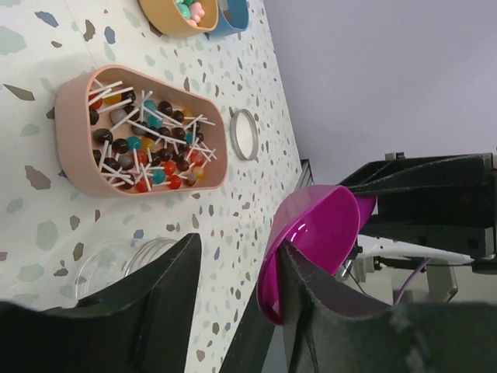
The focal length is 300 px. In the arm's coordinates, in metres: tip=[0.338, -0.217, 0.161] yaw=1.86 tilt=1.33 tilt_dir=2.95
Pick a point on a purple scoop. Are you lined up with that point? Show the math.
Purple scoop: pixel (321, 217)
Going straight down, the gripper lands at: (51, 241)
Gap right in the image ≈ 0.064 m
Gap up in the image ≈ 0.015 m
Image right, in the arm's axes = (cos(yaw), sin(yaw)) = (cos(1.86), sin(1.86)) = (-0.285, 0.958)
Image up, in the arm's axes = (-sin(yaw), cos(yaw)) = (-0.958, -0.285)
Move = gap right * image right + gap up * image up = 0.064 * (-0.285, 0.958) + 0.015 * (-0.958, -0.285) = (-0.033, 0.057) m
New position = tip + move = (0.338, -0.217) + (-0.033, 0.057) = (0.305, -0.160) m
Length of the move = sqrt((-0.033)^2 + 0.057^2) = 0.066 m
Lined up (within 0.02 m)? 0.066 >= 0.02, so no
